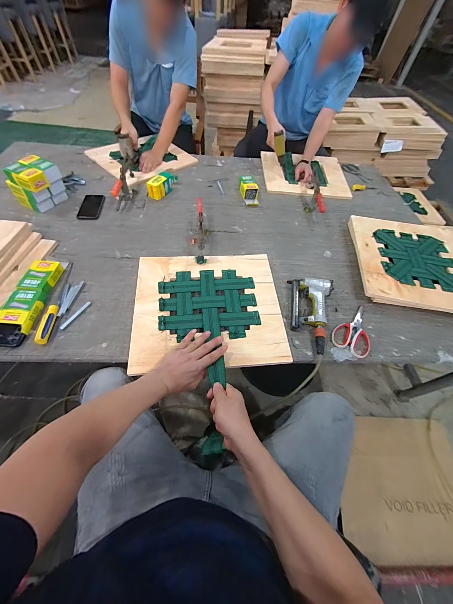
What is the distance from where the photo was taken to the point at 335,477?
0.464 meters

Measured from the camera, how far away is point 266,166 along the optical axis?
1.238 metres

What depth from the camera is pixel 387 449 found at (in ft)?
3.079

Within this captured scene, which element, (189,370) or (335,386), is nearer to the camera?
(189,370)

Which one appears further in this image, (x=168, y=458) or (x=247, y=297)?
(x=247, y=297)

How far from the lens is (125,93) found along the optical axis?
3.614 ft

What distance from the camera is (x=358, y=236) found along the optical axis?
2.868 feet

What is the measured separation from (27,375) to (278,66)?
6.225ft

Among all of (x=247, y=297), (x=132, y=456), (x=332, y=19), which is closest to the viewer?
(x=132, y=456)

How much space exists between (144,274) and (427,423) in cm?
131.4

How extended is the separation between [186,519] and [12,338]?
1.975 ft

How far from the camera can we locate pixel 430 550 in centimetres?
77.1

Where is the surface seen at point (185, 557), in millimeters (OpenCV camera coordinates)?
(-46, 287, 261)

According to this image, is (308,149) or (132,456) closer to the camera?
(132,456)

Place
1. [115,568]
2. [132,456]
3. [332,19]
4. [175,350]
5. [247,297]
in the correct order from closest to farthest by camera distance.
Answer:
[115,568], [132,456], [175,350], [247,297], [332,19]

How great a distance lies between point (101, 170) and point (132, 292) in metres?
0.801

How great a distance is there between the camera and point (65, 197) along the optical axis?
3.173 ft

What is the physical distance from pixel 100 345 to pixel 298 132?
1.583 meters

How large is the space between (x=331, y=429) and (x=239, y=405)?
227mm

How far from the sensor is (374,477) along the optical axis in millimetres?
897

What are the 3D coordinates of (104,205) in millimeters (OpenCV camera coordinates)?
(-509, -401, 965)

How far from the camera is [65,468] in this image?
277 millimetres

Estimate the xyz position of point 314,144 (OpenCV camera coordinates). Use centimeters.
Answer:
(46.6, -83.1, 122.4)
